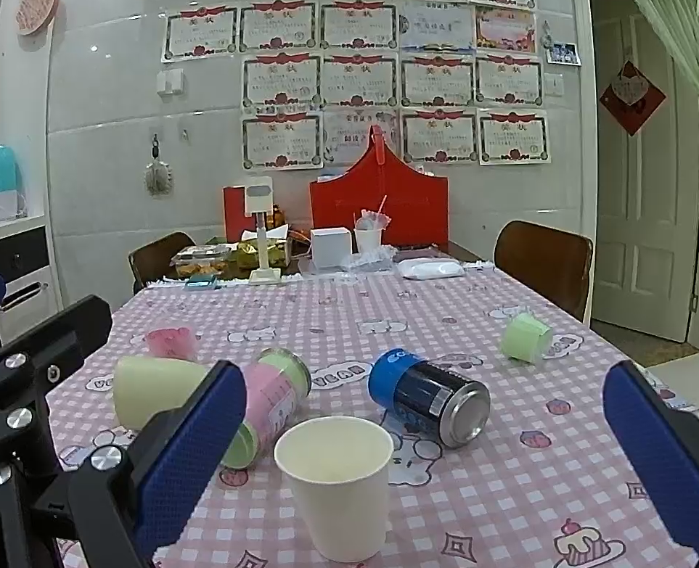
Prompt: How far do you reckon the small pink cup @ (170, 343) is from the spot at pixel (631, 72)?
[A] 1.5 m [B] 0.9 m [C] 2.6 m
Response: [C]

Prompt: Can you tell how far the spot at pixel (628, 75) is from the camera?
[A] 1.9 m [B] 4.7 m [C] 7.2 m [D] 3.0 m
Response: [A]

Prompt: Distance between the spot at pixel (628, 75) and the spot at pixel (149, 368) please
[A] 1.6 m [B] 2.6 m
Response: [B]

